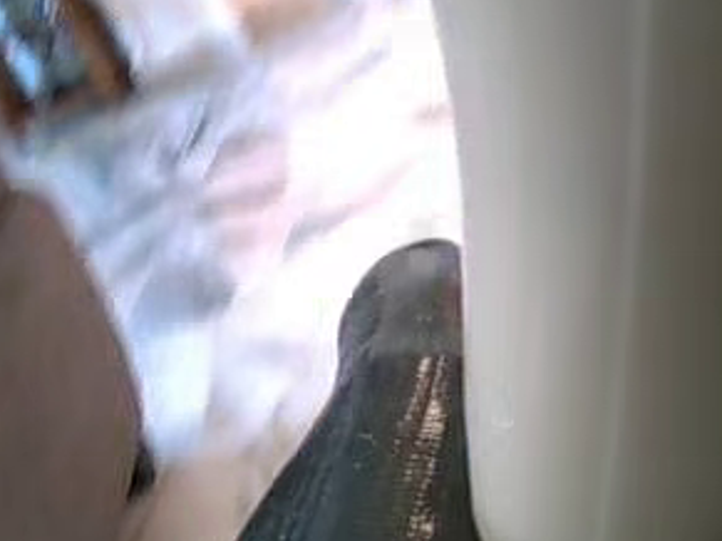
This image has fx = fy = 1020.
depth from camera for point 361,383
Report lengths in cm.
Answer: Close to 7.0 cm.
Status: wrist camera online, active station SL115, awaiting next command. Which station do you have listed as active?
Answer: Station SL115
What is the Euclidean distance between the spot at 686,160 and point 356,492? Report lengths in cm.
Answer: Roughly 2.8 cm in a straight line.
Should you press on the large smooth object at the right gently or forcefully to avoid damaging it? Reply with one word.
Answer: Gently
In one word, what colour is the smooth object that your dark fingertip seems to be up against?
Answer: Cream
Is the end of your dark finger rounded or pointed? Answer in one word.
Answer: Rounded
Give the depth of the spot at 686,160 relative to the camera. Report lengths in cm.
Answer: Roughly 5.5 cm from the viewpoint.
